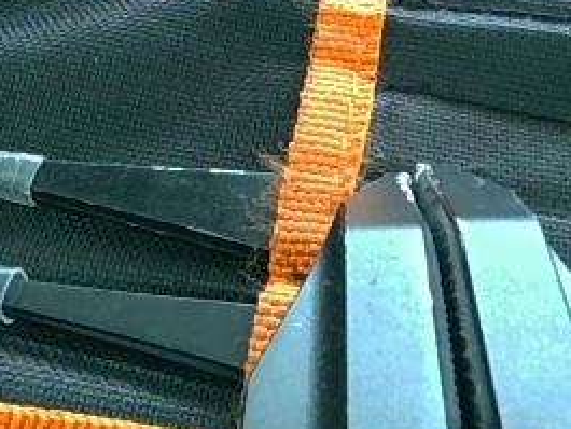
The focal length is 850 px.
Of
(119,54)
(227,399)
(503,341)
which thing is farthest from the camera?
(119,54)

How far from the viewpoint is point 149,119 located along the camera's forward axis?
126 mm

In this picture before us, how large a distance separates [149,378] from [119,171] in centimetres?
2.7

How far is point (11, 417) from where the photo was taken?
0.325ft

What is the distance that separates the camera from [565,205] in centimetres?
11.6

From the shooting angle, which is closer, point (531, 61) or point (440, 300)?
point (440, 300)

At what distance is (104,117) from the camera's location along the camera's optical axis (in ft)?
0.413

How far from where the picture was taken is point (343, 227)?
0.239 ft

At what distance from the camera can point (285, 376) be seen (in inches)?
2.54

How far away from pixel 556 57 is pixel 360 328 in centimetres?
6.9

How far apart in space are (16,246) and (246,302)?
0.103ft

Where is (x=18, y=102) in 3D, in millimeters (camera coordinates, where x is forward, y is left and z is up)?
(124, 39, 17)

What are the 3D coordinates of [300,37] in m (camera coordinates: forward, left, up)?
(0.119, -0.002, 0.025)

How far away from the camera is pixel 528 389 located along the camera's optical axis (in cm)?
6.1

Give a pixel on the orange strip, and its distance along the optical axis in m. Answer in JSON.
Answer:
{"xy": [356, 16], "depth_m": 0.119}

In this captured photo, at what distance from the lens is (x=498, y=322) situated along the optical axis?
6.6cm

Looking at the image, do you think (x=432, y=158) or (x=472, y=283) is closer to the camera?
(x=472, y=283)
